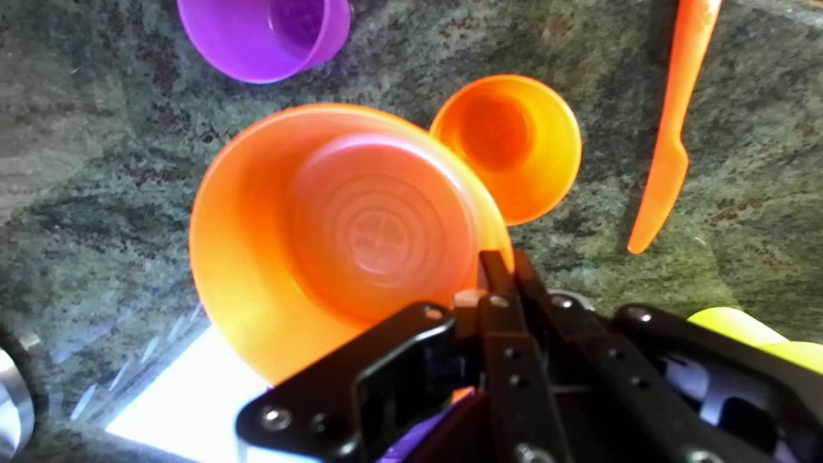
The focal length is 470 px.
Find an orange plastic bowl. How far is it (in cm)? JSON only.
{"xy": [347, 219], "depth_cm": 20.1}
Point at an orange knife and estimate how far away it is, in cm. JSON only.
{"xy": [698, 27], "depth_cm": 27.5}
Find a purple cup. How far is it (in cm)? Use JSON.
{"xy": [264, 39], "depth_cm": 29.7}
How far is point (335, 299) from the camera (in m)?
0.212
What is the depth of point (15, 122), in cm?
35.6
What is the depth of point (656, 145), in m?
0.303
